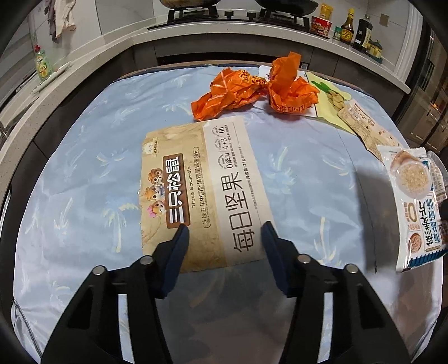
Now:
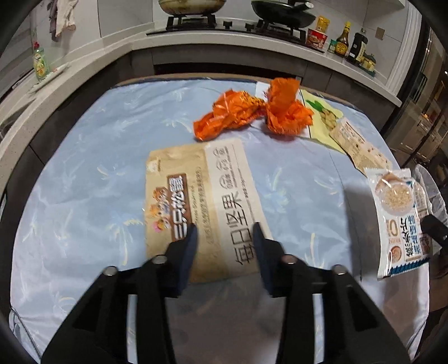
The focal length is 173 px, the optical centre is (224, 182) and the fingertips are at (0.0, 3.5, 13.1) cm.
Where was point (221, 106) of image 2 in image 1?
[219, 86]
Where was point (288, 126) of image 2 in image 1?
[292, 104]
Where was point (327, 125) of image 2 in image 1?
[334, 105]
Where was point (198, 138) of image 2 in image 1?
[197, 119]
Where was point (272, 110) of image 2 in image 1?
[274, 88]
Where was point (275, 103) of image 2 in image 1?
[277, 80]
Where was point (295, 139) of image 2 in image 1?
[300, 118]
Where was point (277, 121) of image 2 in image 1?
[280, 99]
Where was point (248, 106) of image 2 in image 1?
[249, 85]
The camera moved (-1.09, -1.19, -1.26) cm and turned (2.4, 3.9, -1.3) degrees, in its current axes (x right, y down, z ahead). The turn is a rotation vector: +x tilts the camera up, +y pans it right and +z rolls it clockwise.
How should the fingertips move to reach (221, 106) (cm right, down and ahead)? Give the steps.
Same point in image 1: (219, 86)
Lens distortion: large, but it mostly cancels out here
Without the rotation = (219, 86) rotated by (-2.4, -3.9, 1.3) degrees = (209, 95)
Parallax in x = 209 - 221 = -12 px
Pixels from centre = 209 - 224 = -15 px
Depth = (focal length × move right - pixels from centre × move ahead) / parallax = (173 × (-1.09) - (-15) × (-1.26)) / (-12) = (-188.57 - 18.9) / (-12) = -207.47 / (-12) = 17.3 cm
Right of the camera ≈ -0.3 cm
Down from the camera ≈ -8.1 cm
Offset = (right, down, depth) - fingertips = (-0.3, -8.1, 17.3) - (0.0, 3.5, 13.1) = (-0.3, -11.6, 4.2) cm
Is that point where the fingertips would close? no
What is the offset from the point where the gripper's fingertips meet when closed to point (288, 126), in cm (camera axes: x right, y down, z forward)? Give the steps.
Same point in image 1: (292, 104)
Lens distortion: too large to triangulate
Estimated depth ≈ 18.8 cm
Right of the camera ≈ 7.7 cm
Down from the camera ≈ -6.6 cm
Offset = (right, down, depth) - fingertips = (7.7, -6.6, 18.8) - (0.0, 3.5, 13.1) = (7.7, -10.1, 5.7) cm
Is that point where the fingertips would close? no
